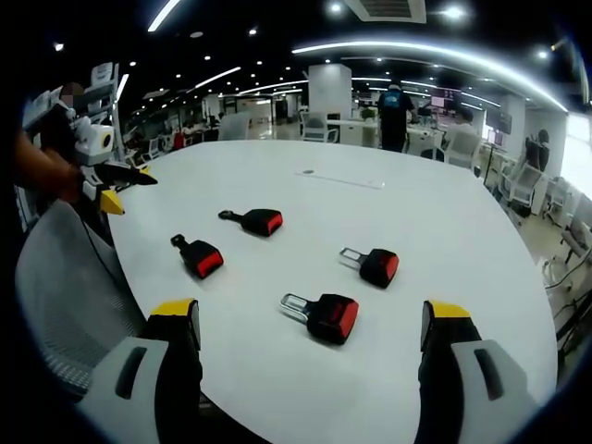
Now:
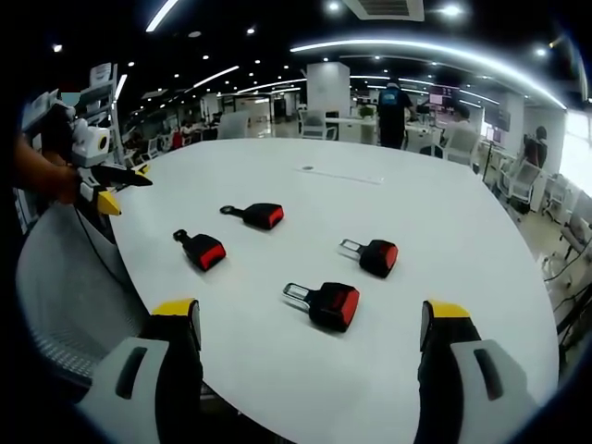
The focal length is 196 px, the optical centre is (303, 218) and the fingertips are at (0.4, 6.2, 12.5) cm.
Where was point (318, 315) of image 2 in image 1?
[316, 328]
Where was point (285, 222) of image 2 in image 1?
[284, 229]
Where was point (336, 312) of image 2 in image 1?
[334, 325]
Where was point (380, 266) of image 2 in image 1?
[380, 277]
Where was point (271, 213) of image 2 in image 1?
[270, 219]
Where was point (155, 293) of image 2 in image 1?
[153, 298]
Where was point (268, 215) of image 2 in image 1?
[267, 222]
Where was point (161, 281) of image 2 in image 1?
[159, 286]
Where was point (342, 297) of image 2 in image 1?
[341, 310]
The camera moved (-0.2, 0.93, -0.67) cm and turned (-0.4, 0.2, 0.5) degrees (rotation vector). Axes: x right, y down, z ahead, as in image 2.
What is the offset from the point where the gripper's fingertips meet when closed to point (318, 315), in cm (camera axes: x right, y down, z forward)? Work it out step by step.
Match in image 1: (316, 328)
Lens distortion: too large to triangulate
Depth by eye ≈ 18.8 cm
Right of the camera ≈ 1.6 cm
Down from the camera ≈ 10.3 cm
From the fingertips = (right, down, depth) - fingertips = (1.6, 10.3, 18.8) - (0.4, 6.2, 12.5) = (1.2, 4.1, 6.3) cm
Is that point where the fingertips would close? no
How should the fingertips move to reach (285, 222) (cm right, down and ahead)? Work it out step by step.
Match in image 1: (284, 229)
Lens distortion: small
With the camera's turn undone = (284, 229) rotated by (0.4, -0.2, -0.5) degrees = (283, 228)
Parallax in y = 228 - 222 = 6 px, too small to triangulate
Depth by eye ≈ 38.1 cm
Right of the camera = (x - centre x) · depth / focal length = (285 - 303) · 38.1 / 196 = -3.5 cm
Down from the camera = (y - centre y) · depth / focal length = (222 - 218) · 38.1 / 196 = 0.8 cm
From the fingertips = (right, down, depth) - fingertips = (-3.5, 0.8, 38.1) - (0.4, 6.2, 12.5) = (-3.9, -5.4, 25.6) cm
Is that point where the fingertips would close? no
